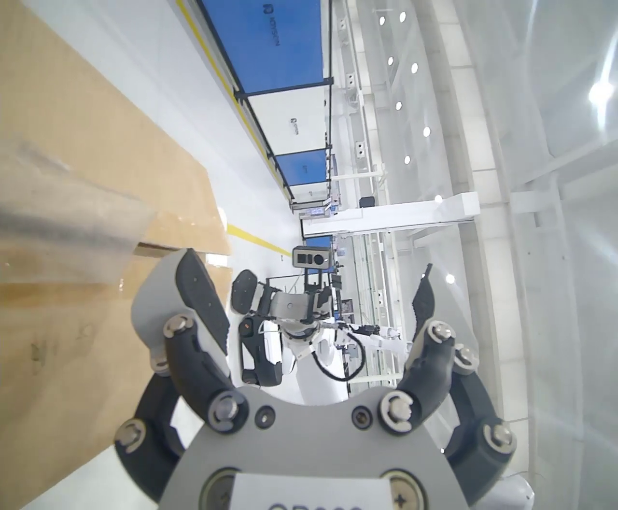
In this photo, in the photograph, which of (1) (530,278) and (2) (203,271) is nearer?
(2) (203,271)

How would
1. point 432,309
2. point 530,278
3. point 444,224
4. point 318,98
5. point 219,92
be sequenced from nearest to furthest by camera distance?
point 432,309 → point 219,92 → point 318,98 → point 530,278 → point 444,224

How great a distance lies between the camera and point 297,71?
7.791ft

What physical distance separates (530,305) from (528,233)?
4.404 ft

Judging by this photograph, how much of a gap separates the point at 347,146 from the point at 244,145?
381.5cm

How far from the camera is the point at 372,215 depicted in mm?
5894

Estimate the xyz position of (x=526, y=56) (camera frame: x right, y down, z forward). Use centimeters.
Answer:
(332.7, -311.2, 315.7)

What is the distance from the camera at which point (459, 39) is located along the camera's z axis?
438.5 centimetres

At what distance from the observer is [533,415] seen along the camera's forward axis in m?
4.069

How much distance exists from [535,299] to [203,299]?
18.615 feet

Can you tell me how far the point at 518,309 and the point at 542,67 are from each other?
418.2 cm

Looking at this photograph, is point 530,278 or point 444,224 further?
point 444,224

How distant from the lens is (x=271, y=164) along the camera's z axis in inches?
158.25

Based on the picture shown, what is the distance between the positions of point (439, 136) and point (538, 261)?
3259mm

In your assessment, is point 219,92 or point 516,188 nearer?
point 219,92

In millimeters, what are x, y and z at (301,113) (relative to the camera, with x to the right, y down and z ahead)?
(-155, -1848, 2959)

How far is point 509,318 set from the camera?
14.400ft

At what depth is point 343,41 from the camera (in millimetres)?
4864

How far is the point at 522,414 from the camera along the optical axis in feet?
13.907

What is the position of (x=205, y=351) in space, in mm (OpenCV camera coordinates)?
(-38, 34, 79)

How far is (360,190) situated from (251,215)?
437.3cm

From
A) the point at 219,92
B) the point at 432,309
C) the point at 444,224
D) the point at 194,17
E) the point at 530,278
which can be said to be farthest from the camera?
the point at 444,224

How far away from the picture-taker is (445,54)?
4.477m
